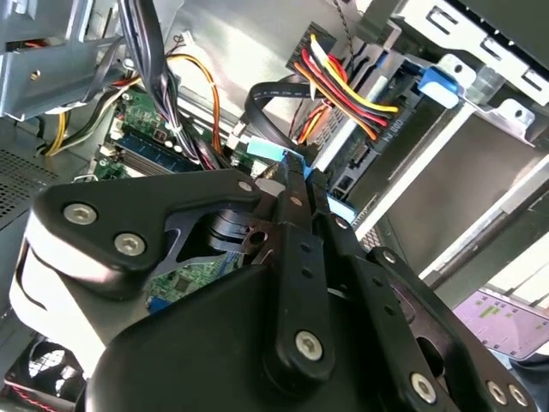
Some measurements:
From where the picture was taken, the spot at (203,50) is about 28.8 cm away.
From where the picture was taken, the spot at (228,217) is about 10.8 cm away.
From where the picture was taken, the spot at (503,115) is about 15.0 cm away.
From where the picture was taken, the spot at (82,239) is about 6.6 cm away.
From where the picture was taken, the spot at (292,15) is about 27.2 cm away.
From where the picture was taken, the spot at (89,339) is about 6.4 cm away.
